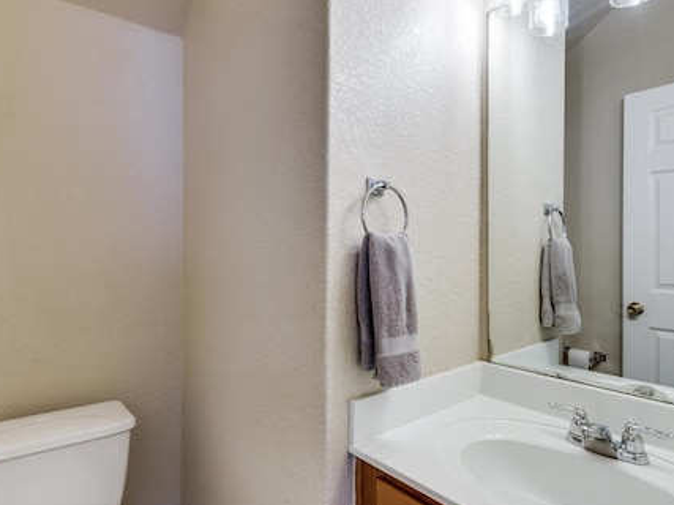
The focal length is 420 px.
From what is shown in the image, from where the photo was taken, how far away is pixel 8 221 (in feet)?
4.07

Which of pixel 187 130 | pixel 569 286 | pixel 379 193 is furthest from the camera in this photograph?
pixel 187 130

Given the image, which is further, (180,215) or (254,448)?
(180,215)

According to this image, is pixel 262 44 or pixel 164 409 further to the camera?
pixel 164 409

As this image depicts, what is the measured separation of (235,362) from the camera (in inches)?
49.5

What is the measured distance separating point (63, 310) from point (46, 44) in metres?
0.87

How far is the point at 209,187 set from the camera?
139 centimetres

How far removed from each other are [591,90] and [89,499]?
182 centimetres

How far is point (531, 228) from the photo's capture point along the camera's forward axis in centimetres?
133

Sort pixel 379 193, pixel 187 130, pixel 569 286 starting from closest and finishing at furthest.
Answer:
pixel 379 193
pixel 569 286
pixel 187 130

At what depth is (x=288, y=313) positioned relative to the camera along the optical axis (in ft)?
3.43

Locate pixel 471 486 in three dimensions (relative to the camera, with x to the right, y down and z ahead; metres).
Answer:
(0.26, 0.46, 0.86)

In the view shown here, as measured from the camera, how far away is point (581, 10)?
1.19 metres

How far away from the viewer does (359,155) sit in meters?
0.99

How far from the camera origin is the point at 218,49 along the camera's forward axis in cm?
132

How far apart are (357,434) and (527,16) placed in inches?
50.5

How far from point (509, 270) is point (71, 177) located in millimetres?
1459

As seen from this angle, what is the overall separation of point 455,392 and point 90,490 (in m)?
1.10

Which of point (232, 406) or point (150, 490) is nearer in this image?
point (232, 406)

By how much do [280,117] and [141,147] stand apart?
0.71 meters

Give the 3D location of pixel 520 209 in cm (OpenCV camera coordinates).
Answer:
(55, -13, 134)

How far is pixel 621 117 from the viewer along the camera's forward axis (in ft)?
3.77

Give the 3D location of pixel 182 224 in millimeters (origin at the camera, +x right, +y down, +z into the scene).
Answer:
(-601, -108, 1580)
